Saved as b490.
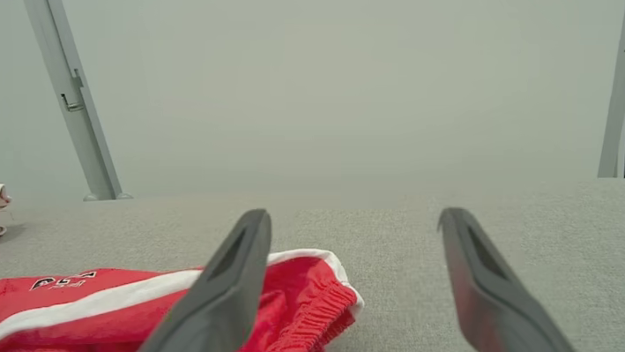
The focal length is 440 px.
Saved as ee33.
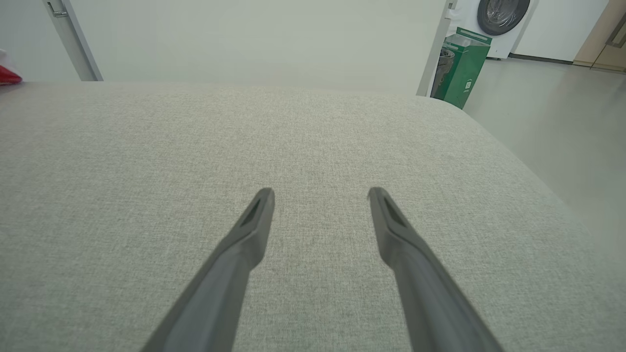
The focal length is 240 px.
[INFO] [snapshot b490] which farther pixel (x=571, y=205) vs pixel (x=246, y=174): Pixel (x=246, y=174).
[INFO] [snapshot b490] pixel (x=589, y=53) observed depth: 65.6 cm.
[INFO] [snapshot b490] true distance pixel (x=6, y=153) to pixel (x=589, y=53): 109.0 cm.
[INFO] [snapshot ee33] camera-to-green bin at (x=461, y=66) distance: 106.9 cm.
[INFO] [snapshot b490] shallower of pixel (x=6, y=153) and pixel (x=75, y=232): Pixel (x=75, y=232).
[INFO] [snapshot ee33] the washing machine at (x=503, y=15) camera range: 214.2 cm.
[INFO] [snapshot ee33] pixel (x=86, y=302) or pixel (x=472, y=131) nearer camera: Pixel (x=86, y=302).
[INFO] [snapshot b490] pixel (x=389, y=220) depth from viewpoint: 41.7 cm.
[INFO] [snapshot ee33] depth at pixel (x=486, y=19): 216.9 cm.
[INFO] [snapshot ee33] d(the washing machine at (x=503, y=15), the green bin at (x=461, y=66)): 184.1 cm.
